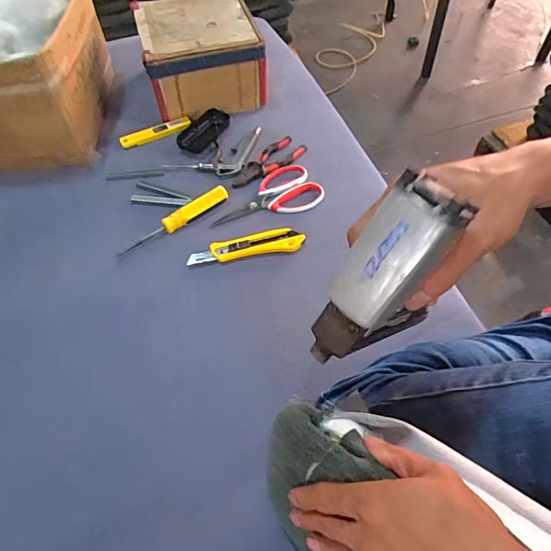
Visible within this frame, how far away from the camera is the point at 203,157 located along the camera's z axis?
787 millimetres

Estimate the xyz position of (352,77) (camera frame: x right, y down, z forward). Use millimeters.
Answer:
(403, -1040, 2297)

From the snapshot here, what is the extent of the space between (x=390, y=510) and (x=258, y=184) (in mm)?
567

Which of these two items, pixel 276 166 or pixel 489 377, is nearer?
pixel 489 377

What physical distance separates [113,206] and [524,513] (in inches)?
25.73

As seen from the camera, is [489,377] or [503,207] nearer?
[503,207]

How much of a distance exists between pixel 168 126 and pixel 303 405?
25.89 inches

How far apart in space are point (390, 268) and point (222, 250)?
425 millimetres

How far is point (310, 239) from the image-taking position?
0.67m

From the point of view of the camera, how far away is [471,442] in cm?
37.6

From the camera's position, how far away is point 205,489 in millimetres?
474

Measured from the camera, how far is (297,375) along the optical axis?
0.56m

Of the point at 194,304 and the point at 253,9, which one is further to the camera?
the point at 253,9

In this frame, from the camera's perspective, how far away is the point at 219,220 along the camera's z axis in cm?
69.2

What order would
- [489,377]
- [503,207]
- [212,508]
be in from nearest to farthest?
[503,207]
[489,377]
[212,508]

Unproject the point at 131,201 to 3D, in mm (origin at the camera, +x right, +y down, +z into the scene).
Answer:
(-235, -121, 715)

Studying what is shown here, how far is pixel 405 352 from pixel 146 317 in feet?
1.11

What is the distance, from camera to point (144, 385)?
1.777 ft

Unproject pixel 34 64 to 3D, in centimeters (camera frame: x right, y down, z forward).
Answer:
(-34.6, -30.3, 62.8)

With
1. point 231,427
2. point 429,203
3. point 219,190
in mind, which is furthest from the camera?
point 219,190

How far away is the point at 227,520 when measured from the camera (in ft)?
1.50

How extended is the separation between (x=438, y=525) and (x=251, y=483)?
27.5 centimetres

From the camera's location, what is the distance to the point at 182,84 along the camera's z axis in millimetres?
787
